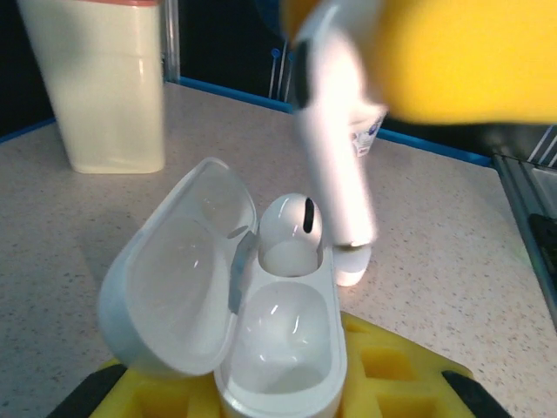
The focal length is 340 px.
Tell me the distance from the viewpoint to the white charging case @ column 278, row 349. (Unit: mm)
56 millimeters

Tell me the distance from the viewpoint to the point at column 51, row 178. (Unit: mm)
414 millimeters

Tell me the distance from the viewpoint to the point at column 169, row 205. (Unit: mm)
63 millimeters

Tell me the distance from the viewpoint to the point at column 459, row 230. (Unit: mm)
441 millimeters

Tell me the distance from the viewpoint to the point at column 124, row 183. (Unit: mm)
427 millimeters

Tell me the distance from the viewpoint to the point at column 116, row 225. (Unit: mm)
365 millimeters

